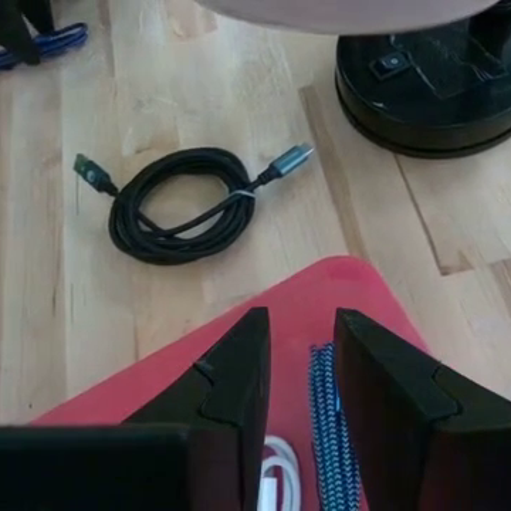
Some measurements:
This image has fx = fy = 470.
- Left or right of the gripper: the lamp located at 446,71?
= right
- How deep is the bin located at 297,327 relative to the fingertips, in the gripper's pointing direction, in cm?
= 12.1
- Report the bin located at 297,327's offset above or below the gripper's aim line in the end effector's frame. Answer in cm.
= down: 6.8
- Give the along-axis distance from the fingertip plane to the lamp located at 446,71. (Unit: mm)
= 191
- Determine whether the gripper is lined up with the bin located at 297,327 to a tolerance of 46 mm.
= no
